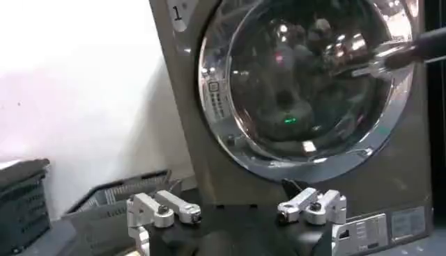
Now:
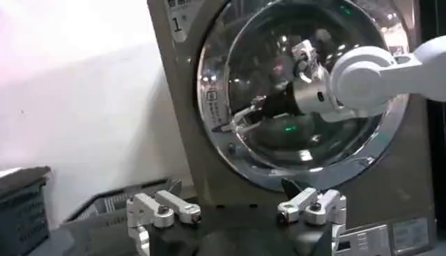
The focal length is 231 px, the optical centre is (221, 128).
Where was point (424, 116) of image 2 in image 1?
[424, 107]
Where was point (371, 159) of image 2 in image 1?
[369, 151]
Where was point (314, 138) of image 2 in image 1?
[315, 129]
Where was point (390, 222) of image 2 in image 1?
[388, 211]
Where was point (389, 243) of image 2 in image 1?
[387, 231]
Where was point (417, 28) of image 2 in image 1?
[420, 16]
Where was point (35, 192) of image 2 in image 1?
[35, 184]
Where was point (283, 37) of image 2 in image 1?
[283, 27]
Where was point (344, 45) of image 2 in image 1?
[344, 35]
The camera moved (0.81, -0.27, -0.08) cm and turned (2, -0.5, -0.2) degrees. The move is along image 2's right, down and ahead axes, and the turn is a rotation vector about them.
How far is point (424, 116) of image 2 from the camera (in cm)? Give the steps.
Match in image 1: (424, 107)
Lens distortion: small
Corrected for the turn = (424, 107) rotated by (-2, 0.5, 0.2) degrees = (427, 116)
Shift in x = 427 - 424 = 3 px, too small to triangulate
Depth by eye ≈ 57.1 cm
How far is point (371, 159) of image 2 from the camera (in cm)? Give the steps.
Match in image 1: (369, 151)
Lens distortion: small
Corrected for the turn = (369, 151) rotated by (-2, 0.5, 0.2) degrees = (372, 160)
Shift in x = 372 - 371 = 1 px, too small to triangulate
Depth by eye ≈ 55.4 cm
